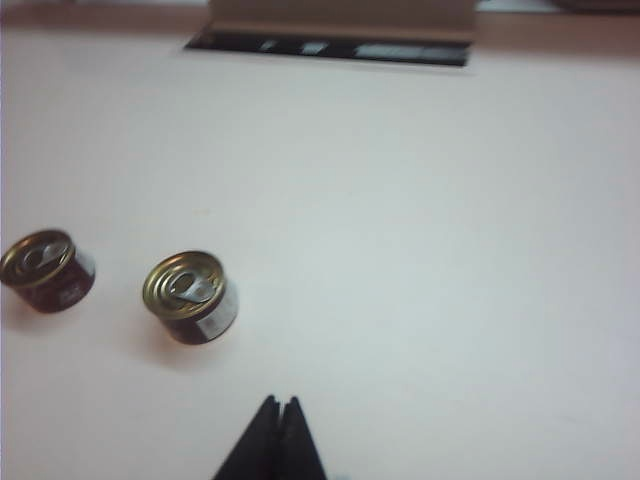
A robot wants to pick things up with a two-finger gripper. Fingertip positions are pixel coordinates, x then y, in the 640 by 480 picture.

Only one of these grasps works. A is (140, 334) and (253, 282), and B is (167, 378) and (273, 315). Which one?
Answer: A

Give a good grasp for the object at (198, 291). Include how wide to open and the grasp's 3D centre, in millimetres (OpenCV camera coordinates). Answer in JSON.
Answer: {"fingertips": [[147, 337], [245, 277]], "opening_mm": 77, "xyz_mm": [-90, 48, 323]}

